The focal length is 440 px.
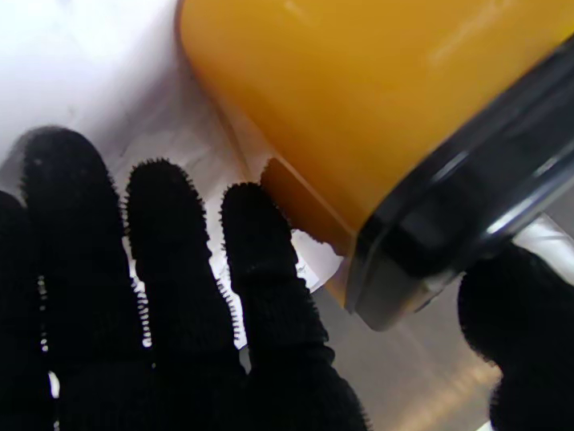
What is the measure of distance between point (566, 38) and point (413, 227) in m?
0.039

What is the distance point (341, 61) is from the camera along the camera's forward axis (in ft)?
0.277

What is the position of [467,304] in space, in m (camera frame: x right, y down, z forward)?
(0.040, 0.020, 0.104)

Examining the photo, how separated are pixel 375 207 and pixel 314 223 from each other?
0.024 meters

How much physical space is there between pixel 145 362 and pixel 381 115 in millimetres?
64

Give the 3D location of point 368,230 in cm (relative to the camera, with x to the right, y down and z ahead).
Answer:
(1.5, 0.3, 8.7)

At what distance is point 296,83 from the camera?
88 mm

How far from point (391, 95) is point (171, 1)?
4.9 centimetres

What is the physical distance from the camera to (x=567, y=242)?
480 millimetres

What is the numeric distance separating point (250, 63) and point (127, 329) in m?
0.060

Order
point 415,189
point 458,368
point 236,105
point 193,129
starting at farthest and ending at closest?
point 458,368
point 193,129
point 236,105
point 415,189

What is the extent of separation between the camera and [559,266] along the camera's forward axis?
0.469m

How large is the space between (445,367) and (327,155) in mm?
392

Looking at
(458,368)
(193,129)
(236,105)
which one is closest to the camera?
(236,105)

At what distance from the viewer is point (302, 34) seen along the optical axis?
0.283 ft

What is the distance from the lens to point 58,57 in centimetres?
8.1

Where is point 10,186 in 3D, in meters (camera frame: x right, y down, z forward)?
(-0.065, -0.007, 0.095)

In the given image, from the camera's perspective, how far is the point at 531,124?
0.079 m

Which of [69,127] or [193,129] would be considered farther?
[193,129]

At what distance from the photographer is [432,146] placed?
0.263 feet

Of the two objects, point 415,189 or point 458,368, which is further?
point 458,368

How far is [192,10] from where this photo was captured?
9.3 cm

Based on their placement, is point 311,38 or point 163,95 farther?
point 163,95
